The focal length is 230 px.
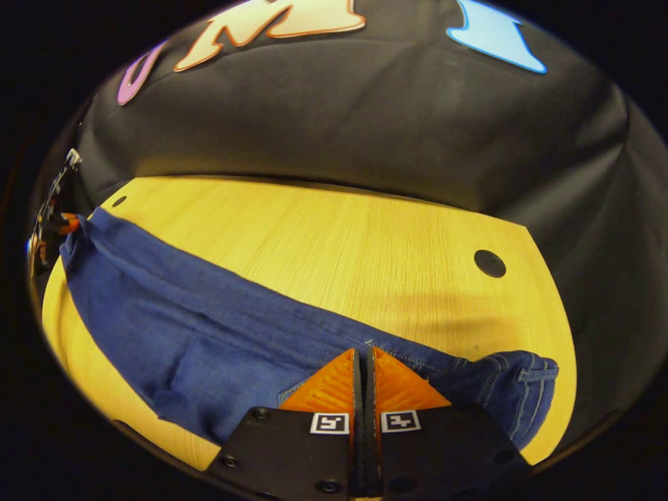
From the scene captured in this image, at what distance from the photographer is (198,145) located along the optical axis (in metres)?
0.330

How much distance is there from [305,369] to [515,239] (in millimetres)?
406

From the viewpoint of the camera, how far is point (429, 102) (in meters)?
0.222

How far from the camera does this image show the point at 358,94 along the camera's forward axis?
0.234m

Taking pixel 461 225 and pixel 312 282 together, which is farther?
pixel 461 225

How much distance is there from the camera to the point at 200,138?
0.318 m

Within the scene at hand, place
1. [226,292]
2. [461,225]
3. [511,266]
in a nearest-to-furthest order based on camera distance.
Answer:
[226,292]
[511,266]
[461,225]

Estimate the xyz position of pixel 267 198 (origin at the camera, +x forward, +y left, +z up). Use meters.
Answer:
(0.339, 0.108, 0.094)

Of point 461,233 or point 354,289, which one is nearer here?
point 354,289

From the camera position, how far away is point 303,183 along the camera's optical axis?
1.244 feet

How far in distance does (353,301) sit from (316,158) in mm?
269

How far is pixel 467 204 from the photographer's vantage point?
36.3cm

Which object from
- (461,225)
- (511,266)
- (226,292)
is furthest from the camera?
(461,225)

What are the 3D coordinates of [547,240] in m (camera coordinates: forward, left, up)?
(0.382, -0.551, 0.036)

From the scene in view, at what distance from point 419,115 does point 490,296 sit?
296mm

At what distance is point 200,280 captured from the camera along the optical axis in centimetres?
20.4

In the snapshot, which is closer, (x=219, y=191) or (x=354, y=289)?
(x=354, y=289)

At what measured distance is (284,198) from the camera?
0.342 metres

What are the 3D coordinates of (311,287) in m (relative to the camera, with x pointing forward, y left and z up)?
(0.224, 0.024, -0.042)

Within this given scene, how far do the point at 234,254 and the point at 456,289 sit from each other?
0.267 meters

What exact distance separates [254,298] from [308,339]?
0.068m

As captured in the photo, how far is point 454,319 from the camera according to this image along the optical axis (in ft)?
0.645

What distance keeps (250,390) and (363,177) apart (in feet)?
1.206
